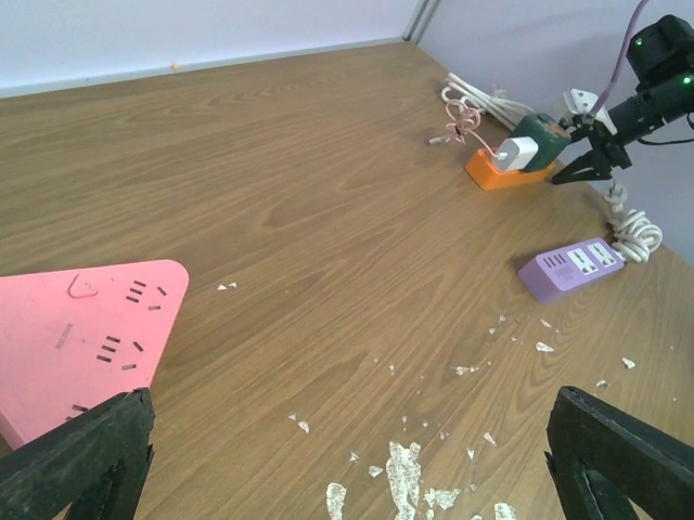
- Would a gripper entering from the right border of the photo reach the purple power strip sooner than one entering from the left border?
= yes
- Would pushing the purple power strip toward the pink block at (85, 330) send it rightward in this image?
= no
- In the OpenGL convention, where the camera looks down the negative z axis, which object has a z value nearer to zero, the purple power strip or the pink block at (85, 330)?
= the pink block
- Suppose a cable pulls the purple power strip and the pink block at (85, 330) toward the lens at the same speed. Does the pink block at (85, 330) arrive first?
= yes
